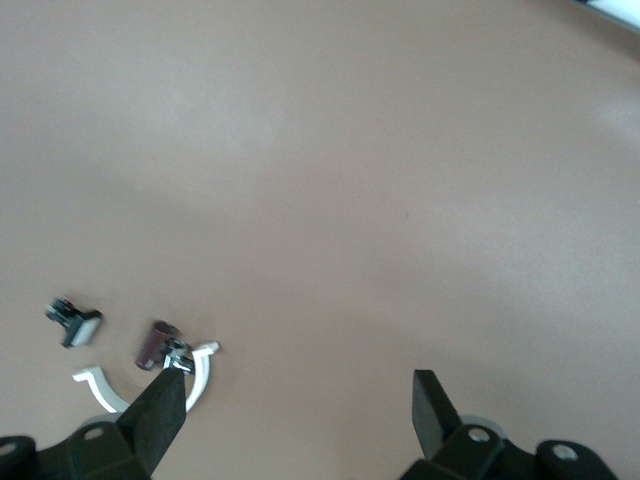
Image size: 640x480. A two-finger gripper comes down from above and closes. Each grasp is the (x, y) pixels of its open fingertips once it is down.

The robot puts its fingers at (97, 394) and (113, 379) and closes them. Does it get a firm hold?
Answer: Yes

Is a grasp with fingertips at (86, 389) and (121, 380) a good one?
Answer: Yes

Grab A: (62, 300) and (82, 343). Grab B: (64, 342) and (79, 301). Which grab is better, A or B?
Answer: B

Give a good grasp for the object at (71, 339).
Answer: [[45, 309], [102, 327]]

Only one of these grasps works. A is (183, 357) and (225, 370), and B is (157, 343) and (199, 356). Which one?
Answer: A

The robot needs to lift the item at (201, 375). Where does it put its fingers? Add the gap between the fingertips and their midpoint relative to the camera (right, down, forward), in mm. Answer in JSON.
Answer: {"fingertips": [[191, 367], [216, 375]], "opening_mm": 36, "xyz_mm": [-164, 175, 530]}

